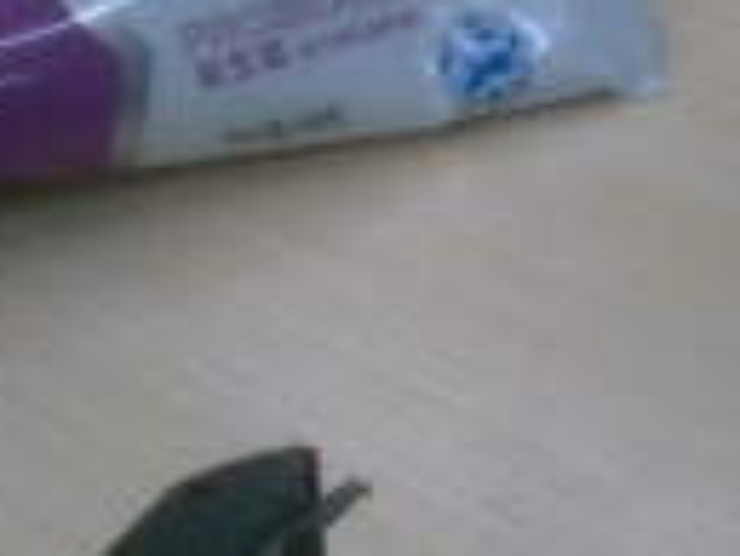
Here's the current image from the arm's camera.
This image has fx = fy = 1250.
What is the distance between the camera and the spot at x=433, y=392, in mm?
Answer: 154 mm
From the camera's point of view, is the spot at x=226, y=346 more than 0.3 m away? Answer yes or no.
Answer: no
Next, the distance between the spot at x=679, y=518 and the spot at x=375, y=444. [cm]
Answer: 3.9 cm
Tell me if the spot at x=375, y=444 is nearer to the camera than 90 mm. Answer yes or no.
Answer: no
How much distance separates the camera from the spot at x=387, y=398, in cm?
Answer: 15.6 cm
